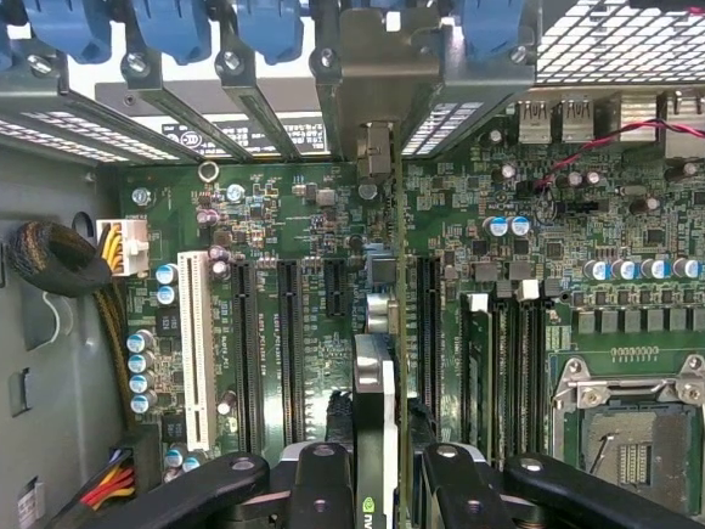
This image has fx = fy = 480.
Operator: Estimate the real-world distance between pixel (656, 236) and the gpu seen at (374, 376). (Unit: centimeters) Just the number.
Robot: 16.2
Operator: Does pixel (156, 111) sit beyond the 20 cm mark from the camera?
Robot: Nope
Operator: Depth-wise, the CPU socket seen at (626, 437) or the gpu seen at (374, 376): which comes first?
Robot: gpu
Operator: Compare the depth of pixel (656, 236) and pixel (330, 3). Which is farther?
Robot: pixel (656, 236)
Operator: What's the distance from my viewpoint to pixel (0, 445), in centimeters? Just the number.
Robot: 14.7
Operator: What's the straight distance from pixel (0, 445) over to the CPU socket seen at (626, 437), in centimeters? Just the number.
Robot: 24.8
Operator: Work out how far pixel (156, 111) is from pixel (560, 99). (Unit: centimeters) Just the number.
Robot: 14.9
